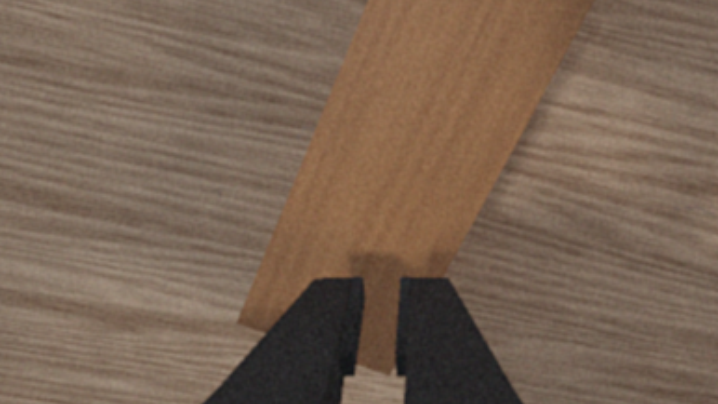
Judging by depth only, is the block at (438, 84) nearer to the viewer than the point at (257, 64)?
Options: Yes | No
Yes

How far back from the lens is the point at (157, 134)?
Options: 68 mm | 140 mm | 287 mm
140 mm

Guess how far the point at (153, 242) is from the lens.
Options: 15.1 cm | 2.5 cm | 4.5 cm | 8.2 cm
15.1 cm

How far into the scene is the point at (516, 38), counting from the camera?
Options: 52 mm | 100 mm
100 mm

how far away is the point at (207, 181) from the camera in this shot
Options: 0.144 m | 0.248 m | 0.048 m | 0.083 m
0.144 m

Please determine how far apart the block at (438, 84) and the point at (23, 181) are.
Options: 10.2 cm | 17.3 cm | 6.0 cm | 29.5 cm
10.2 cm

